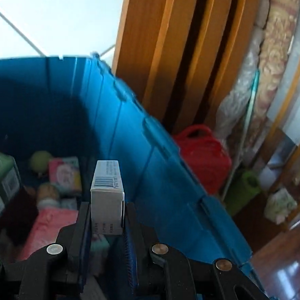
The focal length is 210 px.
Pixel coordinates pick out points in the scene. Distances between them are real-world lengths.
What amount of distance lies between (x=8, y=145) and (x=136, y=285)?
0.523 meters

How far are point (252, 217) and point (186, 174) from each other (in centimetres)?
106.6

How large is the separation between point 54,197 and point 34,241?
134mm

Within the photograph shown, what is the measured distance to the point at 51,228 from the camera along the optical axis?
0.260m

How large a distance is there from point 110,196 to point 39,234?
22.0 cm

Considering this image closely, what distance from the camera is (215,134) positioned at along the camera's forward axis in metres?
0.921

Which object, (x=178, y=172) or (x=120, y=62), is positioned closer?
(x=178, y=172)

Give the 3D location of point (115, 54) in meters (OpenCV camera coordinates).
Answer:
(-0.098, -0.303, 0.612)

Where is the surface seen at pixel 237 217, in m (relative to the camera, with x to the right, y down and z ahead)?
(0.528, 0.388, 1.128)

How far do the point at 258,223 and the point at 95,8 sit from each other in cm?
121.5

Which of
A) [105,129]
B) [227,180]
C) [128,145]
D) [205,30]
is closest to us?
[128,145]

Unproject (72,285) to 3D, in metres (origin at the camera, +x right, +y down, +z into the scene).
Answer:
(-0.025, 0.048, 0.059)

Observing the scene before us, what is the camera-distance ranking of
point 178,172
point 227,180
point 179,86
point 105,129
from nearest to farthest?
1. point 178,172
2. point 105,129
3. point 179,86
4. point 227,180

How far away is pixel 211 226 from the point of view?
149mm

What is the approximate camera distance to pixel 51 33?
54.7cm

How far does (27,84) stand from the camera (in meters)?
0.395

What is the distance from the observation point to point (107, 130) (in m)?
0.327

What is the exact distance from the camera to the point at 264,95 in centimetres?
86.5

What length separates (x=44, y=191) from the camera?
36.8 centimetres

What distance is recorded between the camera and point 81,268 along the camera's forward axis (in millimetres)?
68

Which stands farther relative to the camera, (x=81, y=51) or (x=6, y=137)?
(x=81, y=51)

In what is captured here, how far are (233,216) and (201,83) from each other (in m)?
0.815

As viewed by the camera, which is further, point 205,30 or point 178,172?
point 205,30
